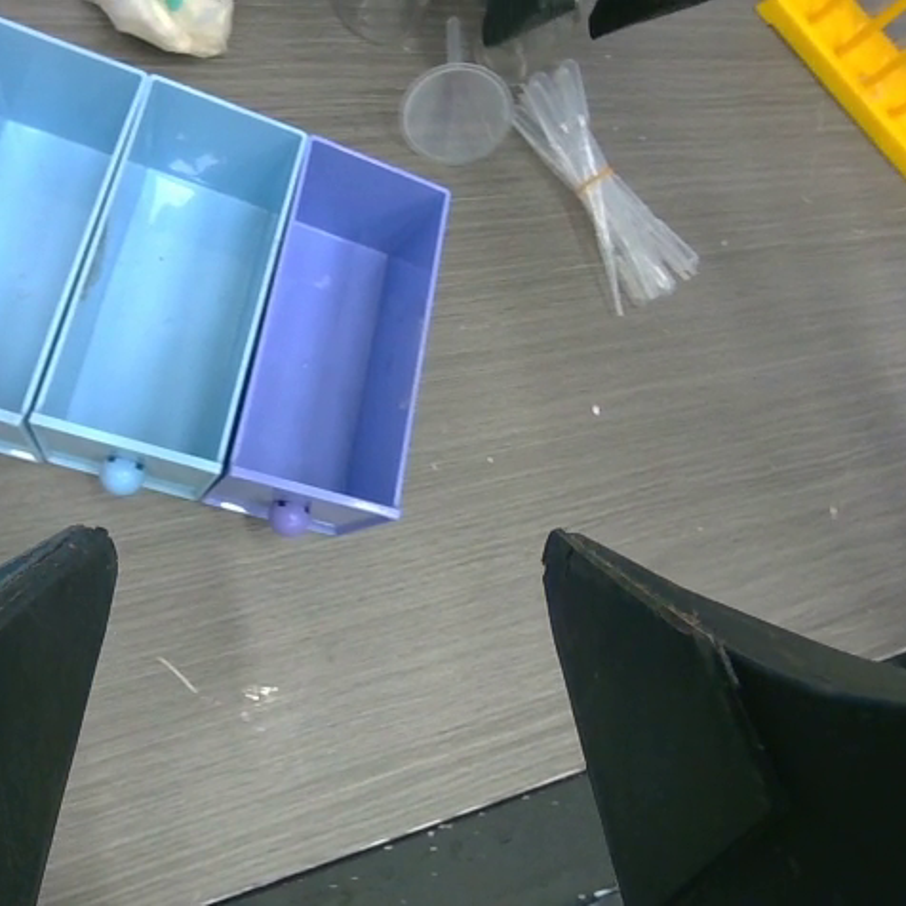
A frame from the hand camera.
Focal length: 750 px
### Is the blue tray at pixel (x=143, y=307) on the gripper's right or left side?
Left

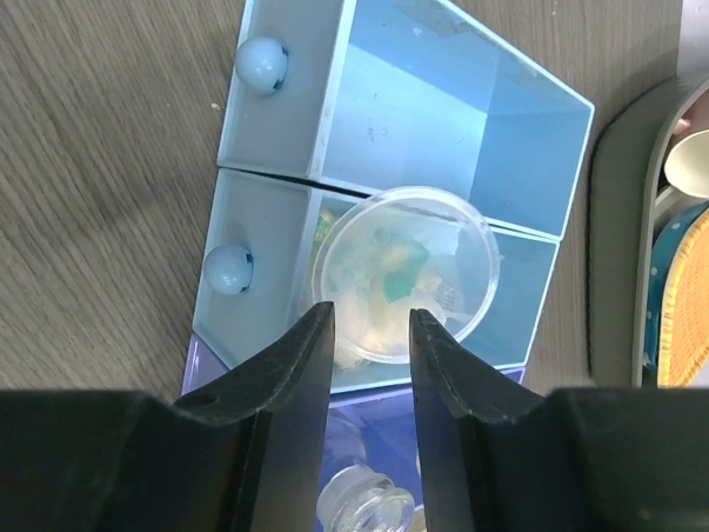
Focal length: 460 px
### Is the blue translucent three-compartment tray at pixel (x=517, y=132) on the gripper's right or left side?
Right

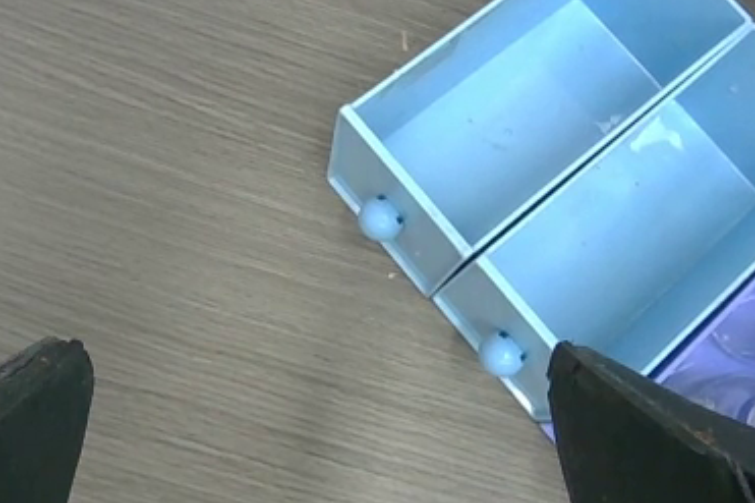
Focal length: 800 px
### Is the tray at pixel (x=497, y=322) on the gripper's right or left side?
Right

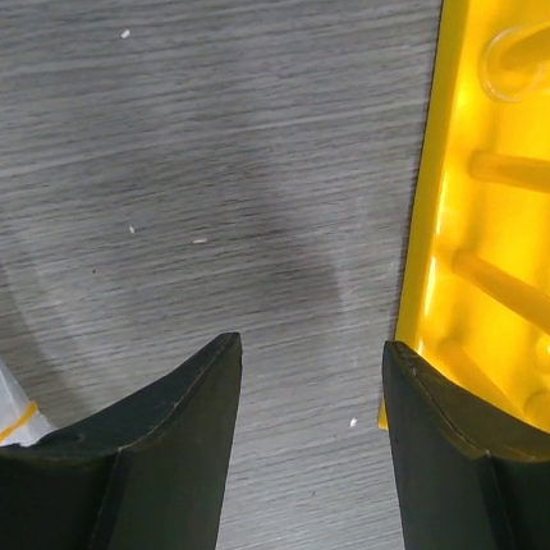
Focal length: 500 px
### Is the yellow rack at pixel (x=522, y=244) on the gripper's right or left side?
Right

